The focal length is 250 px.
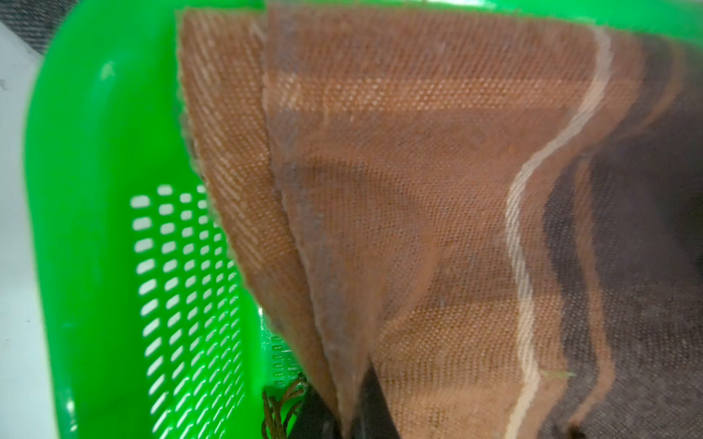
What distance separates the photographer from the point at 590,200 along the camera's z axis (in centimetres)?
9.0

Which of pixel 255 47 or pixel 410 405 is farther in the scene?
pixel 410 405

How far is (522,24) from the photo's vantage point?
0.229ft

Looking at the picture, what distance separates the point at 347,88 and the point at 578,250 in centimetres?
10.1

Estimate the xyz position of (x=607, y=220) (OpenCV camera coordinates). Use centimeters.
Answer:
(9.6, 0.1, 9.1)

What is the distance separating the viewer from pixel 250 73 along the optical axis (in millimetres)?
65

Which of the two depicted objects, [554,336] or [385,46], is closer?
[385,46]

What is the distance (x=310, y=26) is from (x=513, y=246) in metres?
0.097

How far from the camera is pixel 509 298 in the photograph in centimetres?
9.7

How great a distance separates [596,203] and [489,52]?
0.067 metres

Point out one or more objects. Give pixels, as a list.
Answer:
- cloth (418, 227)

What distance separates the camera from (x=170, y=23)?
0.206 feet

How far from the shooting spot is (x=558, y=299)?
0.094 m

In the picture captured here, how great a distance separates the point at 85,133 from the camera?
0.065 m

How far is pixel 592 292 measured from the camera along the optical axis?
9.3 cm

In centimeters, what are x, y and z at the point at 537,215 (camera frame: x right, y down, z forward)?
(7.0, 0.0, 9.2)

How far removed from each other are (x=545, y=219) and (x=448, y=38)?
0.230 ft
